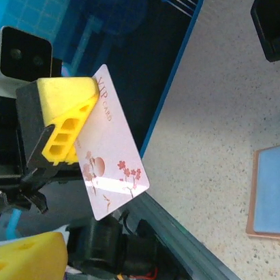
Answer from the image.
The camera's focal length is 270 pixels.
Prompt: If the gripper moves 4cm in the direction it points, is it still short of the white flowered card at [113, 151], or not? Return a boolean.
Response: True

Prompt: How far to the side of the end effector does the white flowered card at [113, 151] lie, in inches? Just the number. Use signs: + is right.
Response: -1.4

